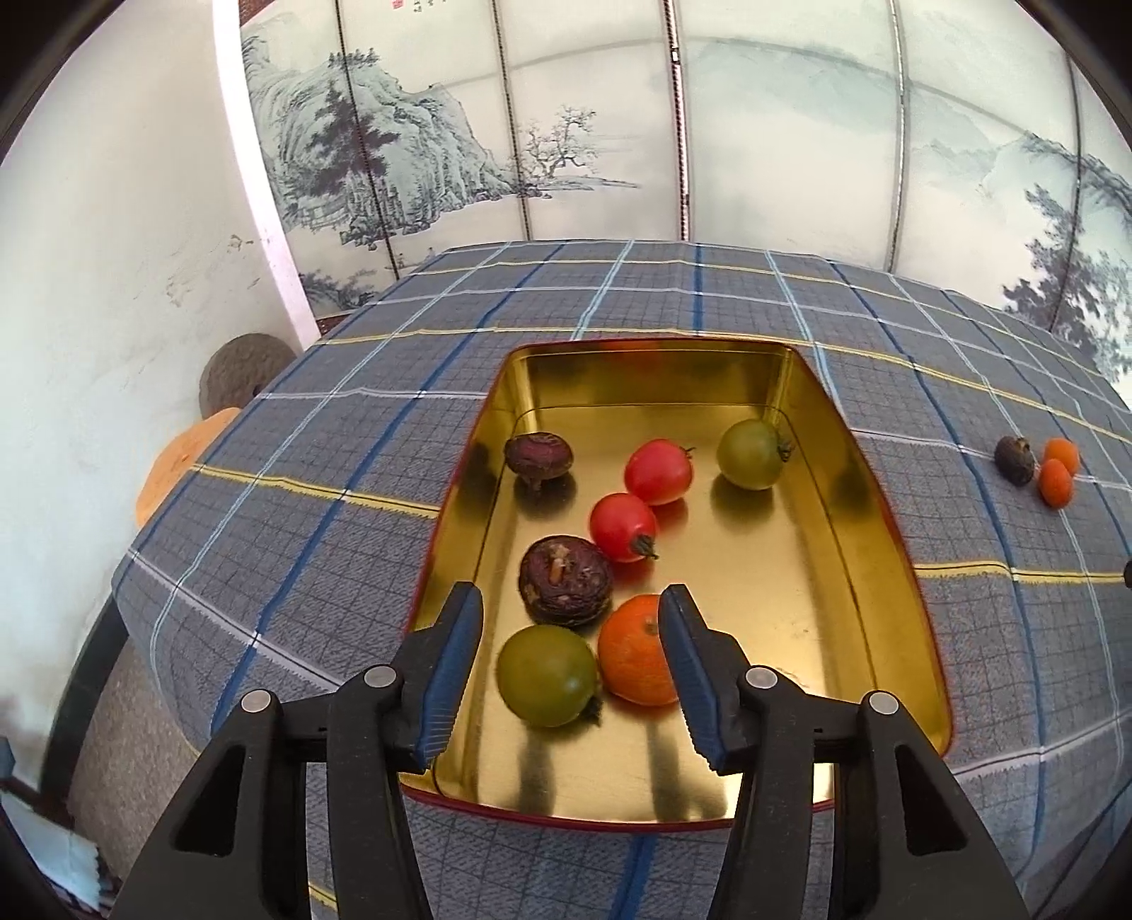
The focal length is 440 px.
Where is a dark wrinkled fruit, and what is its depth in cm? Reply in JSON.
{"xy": [566, 579], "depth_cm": 16.3}
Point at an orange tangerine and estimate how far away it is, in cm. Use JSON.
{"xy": [634, 660], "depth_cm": 13.1}
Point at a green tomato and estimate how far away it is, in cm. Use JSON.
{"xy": [546, 675], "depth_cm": 12.9}
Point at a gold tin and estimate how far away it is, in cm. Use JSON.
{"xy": [913, 602], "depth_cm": 11.1}
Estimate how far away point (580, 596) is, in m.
0.161
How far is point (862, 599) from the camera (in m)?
0.151
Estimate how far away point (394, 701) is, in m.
0.069
